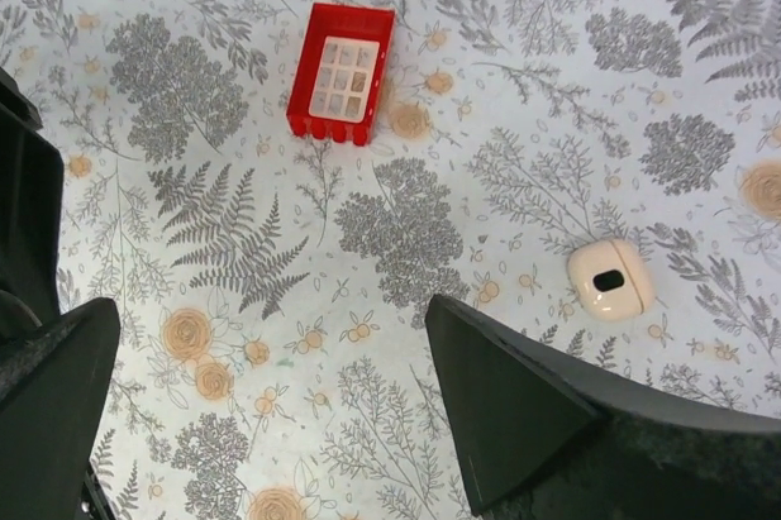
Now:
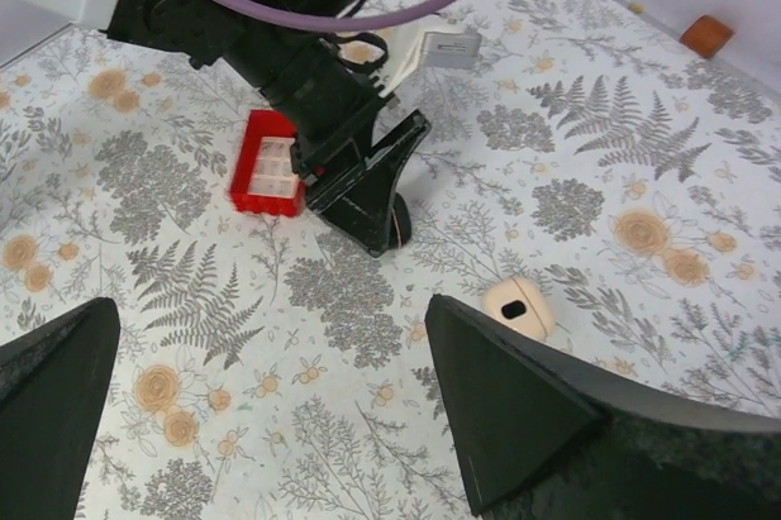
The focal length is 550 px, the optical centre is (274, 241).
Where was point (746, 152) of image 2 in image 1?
out of view
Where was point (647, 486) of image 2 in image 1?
on the gripper
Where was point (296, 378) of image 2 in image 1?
[344, 335]
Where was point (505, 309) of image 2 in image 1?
[598, 279]
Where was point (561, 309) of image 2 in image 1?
[661, 279]
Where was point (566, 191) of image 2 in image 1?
[688, 131]
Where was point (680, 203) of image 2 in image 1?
out of view
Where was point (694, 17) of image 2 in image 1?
out of view
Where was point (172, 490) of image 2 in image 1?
[205, 445]
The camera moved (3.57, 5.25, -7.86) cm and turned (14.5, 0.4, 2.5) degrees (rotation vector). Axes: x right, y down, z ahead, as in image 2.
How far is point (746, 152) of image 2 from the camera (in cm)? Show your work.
Match in image 1: out of view, so can't triangulate
Depth ≈ 46.3 cm
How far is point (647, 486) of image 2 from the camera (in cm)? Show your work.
Match in image 1: it moves with the camera, so can't triangulate
Depth ≈ 6.2 cm
